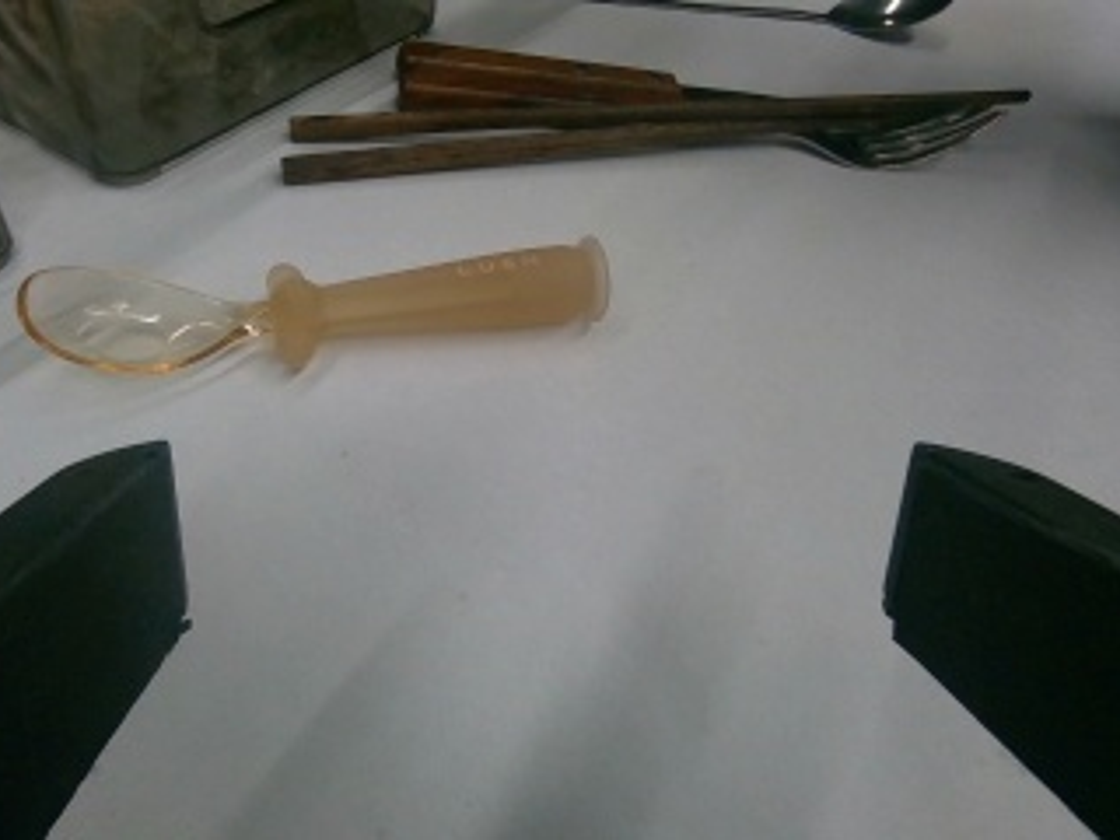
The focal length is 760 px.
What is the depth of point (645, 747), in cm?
13.0
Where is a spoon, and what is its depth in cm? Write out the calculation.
Pixel: (117, 323)
Edge pixels: (26, 326), (606, 295)
Size in the image = sqrt((606 - 26)**2 + (326 - 295)**2) = 581 px
Real size ~ 13.8 cm
Depth = focal length * real size / size in the image = 760 * 13.8 / 581 = 18.1 cm
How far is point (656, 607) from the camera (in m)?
0.147
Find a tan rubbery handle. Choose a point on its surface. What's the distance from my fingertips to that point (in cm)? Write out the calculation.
Where the fingertips would meet: pixel (530, 470), depth ~ 11.4 cm
Tan rubbery handle: pixel (540, 288), depth ~ 18.4 cm
Forward = object depth - fingertip depth = 18.4 - 11.4 = 7.0 cm
Right of the fingertips ~ 0.9 cm
Down from the fingertips ~ -3.9 cm
Straight-line distance = sqrt(forward**2 + right**2 + down**2) = sqrt(7.0**2 + 0.9**2 + (-3.9)**2) = 8.1 cm
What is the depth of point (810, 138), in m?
0.261
